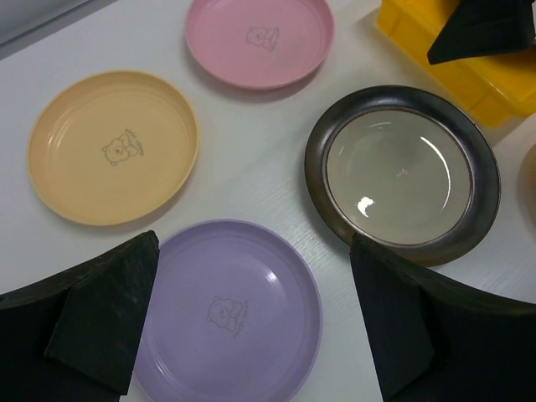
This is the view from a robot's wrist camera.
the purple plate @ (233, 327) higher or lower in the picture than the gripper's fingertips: lower
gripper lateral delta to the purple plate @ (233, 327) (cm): left 3.2
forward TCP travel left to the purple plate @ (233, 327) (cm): 3.7
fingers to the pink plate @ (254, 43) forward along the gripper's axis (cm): 37.1
